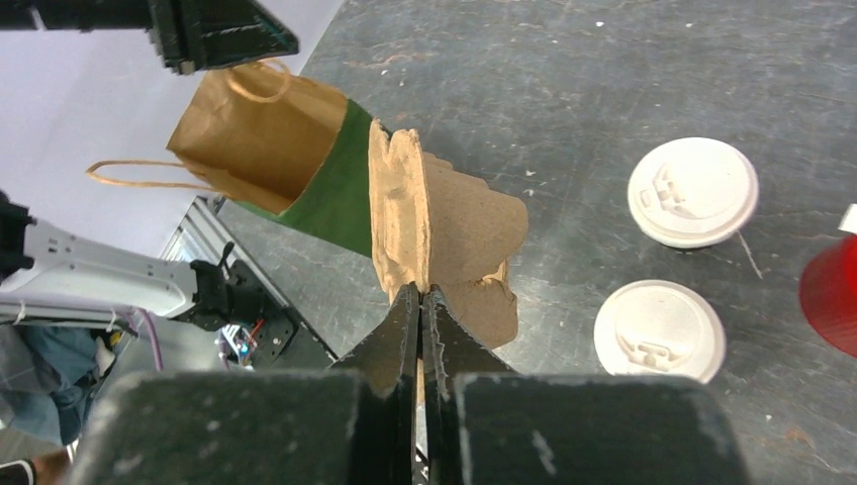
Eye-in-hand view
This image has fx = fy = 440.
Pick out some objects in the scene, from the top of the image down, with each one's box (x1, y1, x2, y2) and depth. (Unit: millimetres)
- white plastic lid container: [628, 137, 759, 249]; 342 mm
- red container: [799, 235, 857, 357]; 315 mm
- white plastic lid container: [594, 280, 726, 383]; 334 mm
- blue-gray cloth: [0, 325, 97, 445]; 778 mm

